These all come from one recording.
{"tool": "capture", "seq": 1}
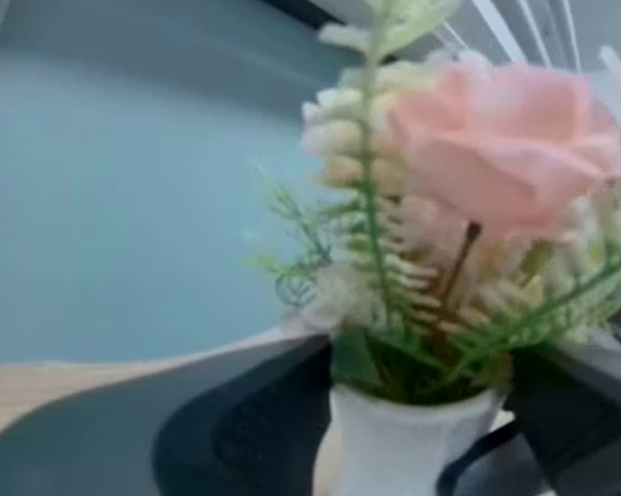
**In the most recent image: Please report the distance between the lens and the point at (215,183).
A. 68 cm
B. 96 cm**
B

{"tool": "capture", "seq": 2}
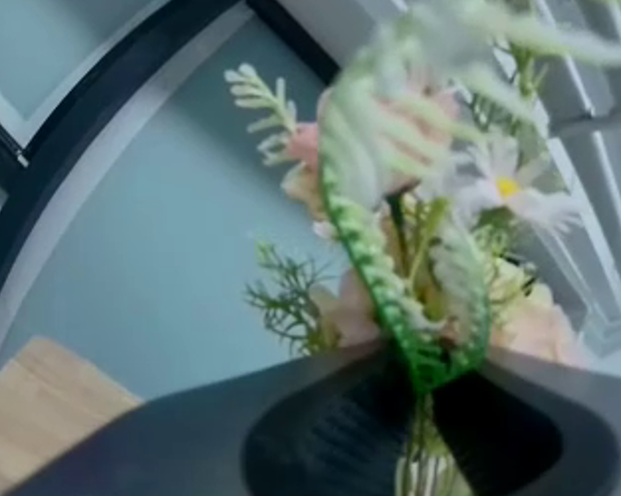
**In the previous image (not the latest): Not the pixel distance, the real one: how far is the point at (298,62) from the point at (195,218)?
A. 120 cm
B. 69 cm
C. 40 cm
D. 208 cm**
B

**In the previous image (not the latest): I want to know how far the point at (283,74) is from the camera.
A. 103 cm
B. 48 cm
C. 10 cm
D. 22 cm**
A

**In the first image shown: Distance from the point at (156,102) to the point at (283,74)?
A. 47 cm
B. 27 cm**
A

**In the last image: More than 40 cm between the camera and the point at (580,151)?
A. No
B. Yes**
B

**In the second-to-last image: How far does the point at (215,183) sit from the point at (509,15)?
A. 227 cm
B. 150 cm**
B

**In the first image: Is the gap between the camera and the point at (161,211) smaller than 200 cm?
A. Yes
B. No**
A

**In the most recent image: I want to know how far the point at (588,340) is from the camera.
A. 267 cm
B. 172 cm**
B

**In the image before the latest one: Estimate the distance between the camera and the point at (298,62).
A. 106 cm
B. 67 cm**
A

